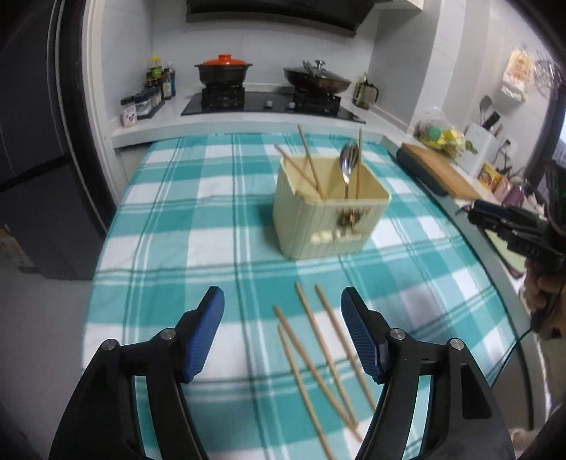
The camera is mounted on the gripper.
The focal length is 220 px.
Please tell me the depth of the metal spoon at pixel (x=348, y=160) as seen from the camera. I need it in cm. Digits only.
36.0

Estimate the distance that separates the metal spoon at pixel (x=348, y=160) and the cream holder at pixel (x=331, y=208). I need it in cm. Digits only.
13.9

Find the distance between the cream holder at pixel (x=331, y=208) and the camera. I need it in cm. Digits only.
27.8

How far does the camera sit from the spot at (x=455, y=245) (cm)? Digits only.
43.8

Is the checked table at pixel (x=183, y=219) more remote from the camera than the spot at (x=299, y=223)? True or false?
true

Check whether the distance from the camera to the spot at (x=107, y=265) exceeds 20cm. True or false?
true

Guess how far the spot at (x=433, y=285) is from the lens. I need it in cm. Digits only.
35.0

